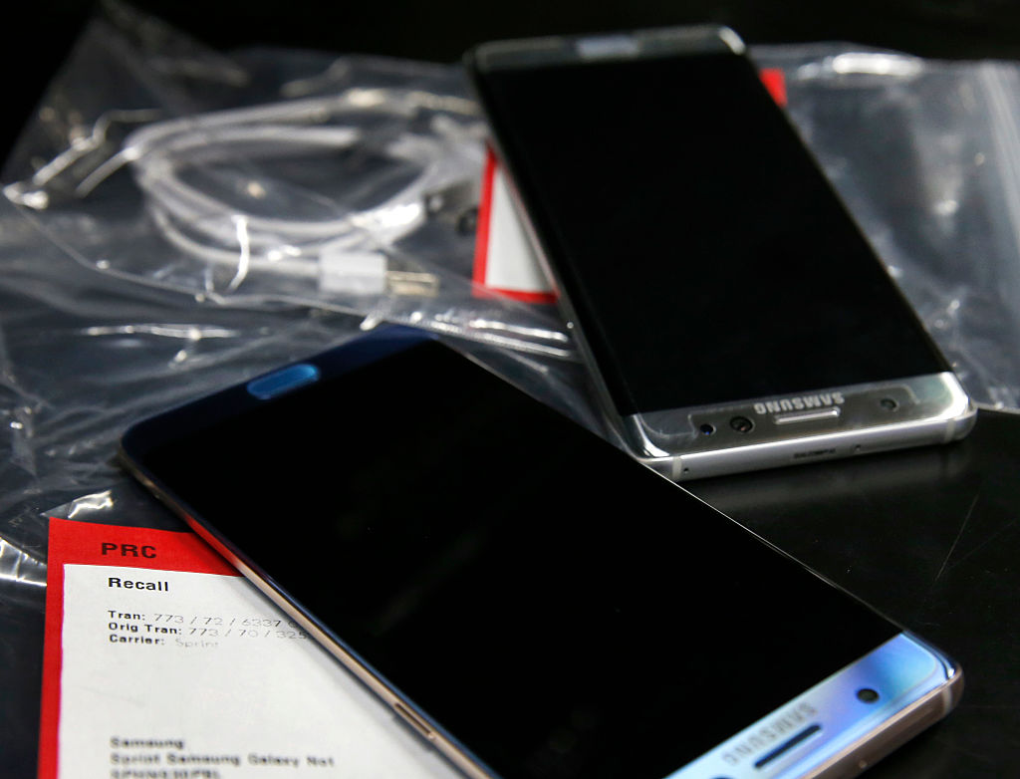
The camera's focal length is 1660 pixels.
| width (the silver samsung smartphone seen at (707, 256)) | 7.2cm |
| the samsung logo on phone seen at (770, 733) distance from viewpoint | 30.0cm |
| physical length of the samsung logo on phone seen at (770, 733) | 1.9cm |
